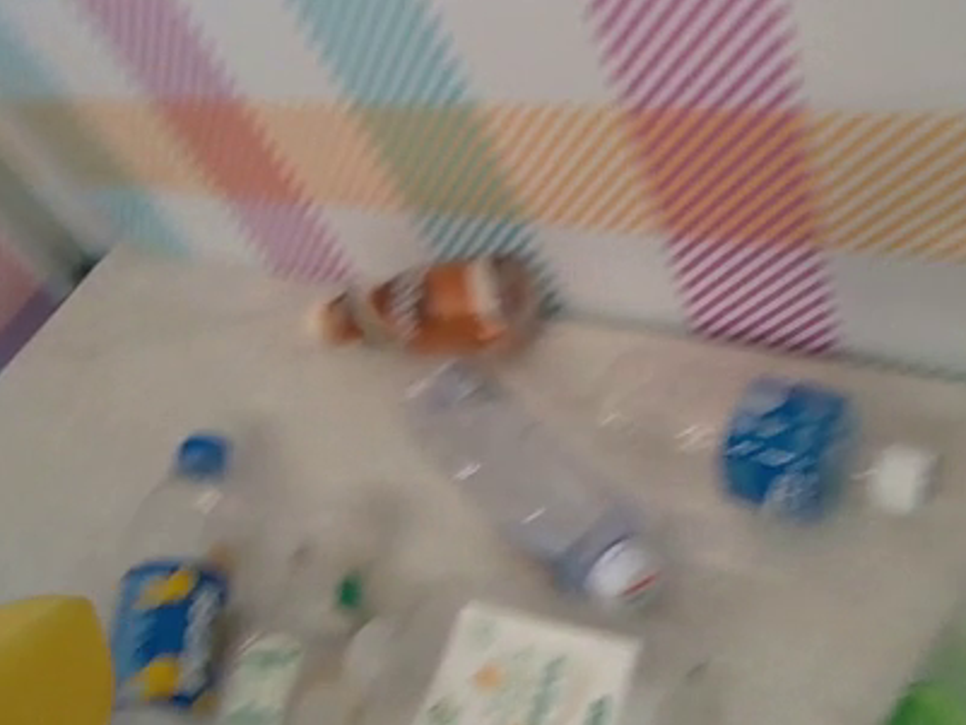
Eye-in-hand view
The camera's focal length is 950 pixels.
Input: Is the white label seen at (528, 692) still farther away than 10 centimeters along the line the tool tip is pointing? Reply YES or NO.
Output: YES
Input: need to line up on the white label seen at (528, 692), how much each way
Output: 1.7 centimeters left, 25.7 centimeters down
